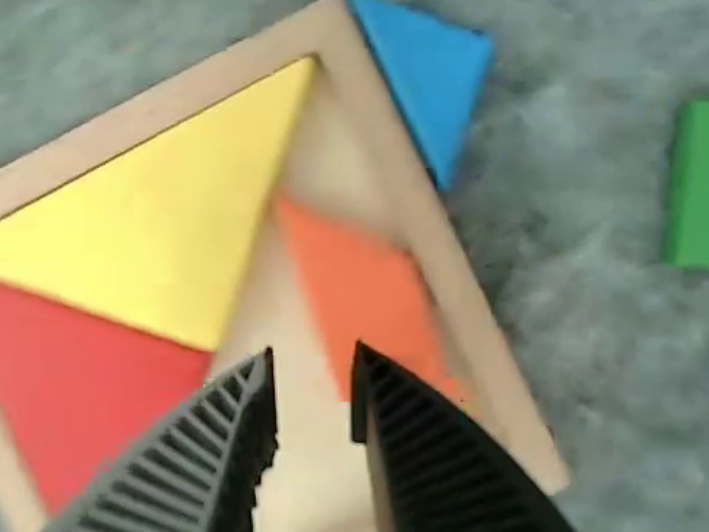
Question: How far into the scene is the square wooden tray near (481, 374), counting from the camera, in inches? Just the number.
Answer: 5.6

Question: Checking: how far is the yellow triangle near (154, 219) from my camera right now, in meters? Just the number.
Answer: 0.147

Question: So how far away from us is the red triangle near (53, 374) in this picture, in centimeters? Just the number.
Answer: 14.9

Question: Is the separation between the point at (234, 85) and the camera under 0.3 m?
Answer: yes

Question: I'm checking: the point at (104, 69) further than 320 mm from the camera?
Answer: no

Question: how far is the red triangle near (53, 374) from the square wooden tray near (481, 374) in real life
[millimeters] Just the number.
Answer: 97

